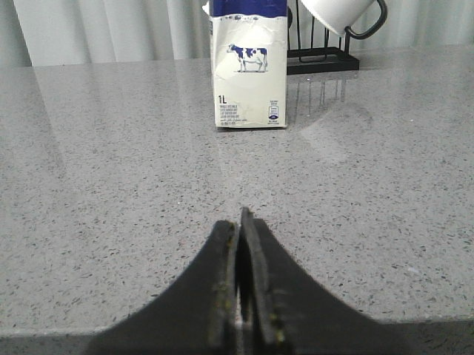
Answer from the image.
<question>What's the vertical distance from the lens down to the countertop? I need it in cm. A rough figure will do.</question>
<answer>It's 15 centimetres up.</answer>
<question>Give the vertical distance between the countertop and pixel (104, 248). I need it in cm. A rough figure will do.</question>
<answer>Its height is 0 centimetres.</answer>
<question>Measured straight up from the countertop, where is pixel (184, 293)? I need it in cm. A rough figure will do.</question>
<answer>It's 9 centimetres up.</answer>
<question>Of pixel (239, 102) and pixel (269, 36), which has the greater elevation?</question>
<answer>It's pixel (269, 36).</answer>
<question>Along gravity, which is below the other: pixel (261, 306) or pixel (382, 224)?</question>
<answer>It's pixel (382, 224).</answer>
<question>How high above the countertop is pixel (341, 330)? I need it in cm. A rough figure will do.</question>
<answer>It's 9 centimetres up.</answer>
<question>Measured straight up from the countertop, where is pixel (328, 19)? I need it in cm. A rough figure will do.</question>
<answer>It's 8 centimetres up.</answer>
